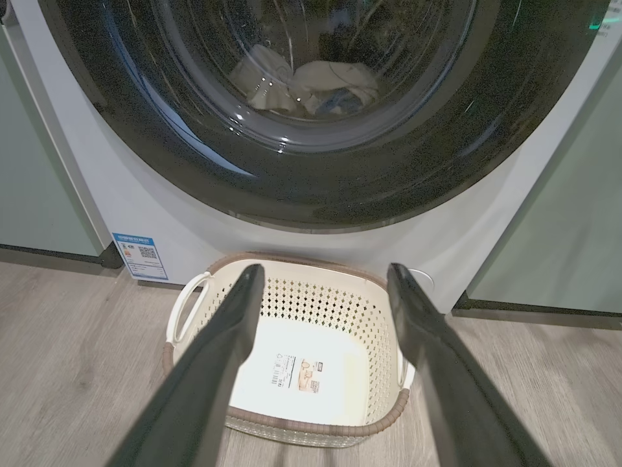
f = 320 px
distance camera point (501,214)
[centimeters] It's about 41.2 centimeters away.
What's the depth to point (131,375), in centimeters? 52.0 centimeters.
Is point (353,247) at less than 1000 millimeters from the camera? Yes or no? yes
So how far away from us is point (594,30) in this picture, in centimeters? It's about 22.2 centimeters away.
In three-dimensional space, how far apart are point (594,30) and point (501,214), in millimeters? Close to 236 millimeters.
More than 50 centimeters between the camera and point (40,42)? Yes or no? no
